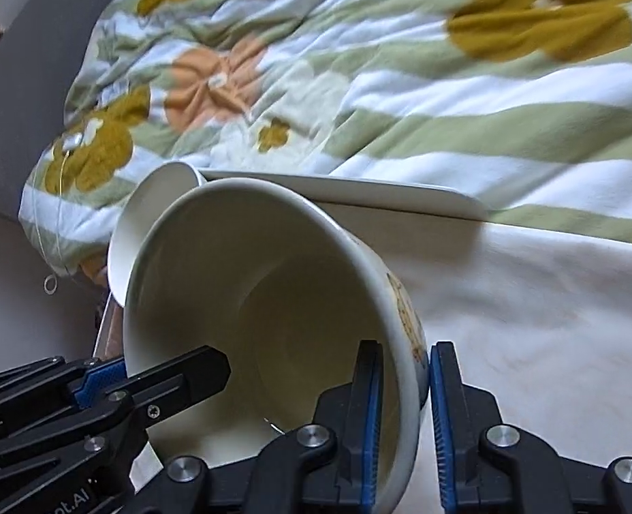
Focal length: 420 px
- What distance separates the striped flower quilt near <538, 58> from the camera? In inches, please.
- 16.4 in
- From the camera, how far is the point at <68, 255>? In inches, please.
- 28.7 in
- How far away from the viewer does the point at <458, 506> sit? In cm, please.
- 5.9 cm
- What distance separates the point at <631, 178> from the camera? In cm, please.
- 32.0 cm
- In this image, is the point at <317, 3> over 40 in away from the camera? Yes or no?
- No
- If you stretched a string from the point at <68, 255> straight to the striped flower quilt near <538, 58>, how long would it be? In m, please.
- 0.859 m
